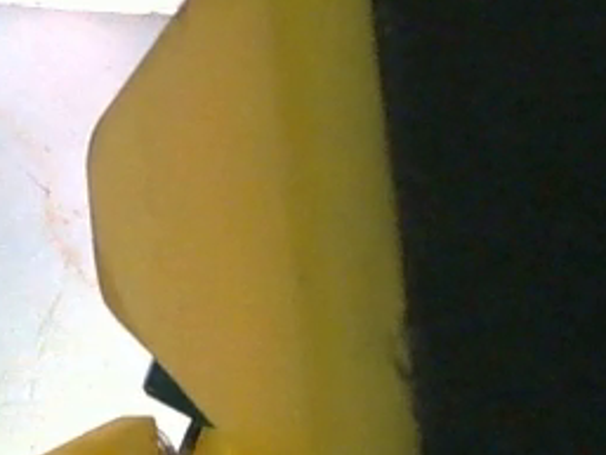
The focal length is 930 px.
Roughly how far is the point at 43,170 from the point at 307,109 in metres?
0.08

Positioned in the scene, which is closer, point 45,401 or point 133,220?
point 133,220

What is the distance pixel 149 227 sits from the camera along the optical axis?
6.1cm

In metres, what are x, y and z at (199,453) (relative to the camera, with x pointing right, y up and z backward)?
(-0.009, -0.020, -0.084)

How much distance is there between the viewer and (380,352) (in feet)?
0.16

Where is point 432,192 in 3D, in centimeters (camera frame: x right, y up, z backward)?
(0.6, 0.2, -4.6)

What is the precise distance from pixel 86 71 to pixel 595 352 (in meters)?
0.10

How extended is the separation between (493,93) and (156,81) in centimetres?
2.4

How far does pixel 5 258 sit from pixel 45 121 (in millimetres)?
20

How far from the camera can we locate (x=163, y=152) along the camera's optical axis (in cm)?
5.9

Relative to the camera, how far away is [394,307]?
48mm

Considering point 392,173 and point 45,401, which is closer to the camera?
point 392,173

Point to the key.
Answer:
(173, 394)

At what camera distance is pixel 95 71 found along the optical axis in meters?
0.13

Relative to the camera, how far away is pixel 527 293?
0.04 m

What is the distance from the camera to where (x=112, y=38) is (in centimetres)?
13.4

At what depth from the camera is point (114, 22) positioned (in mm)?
134
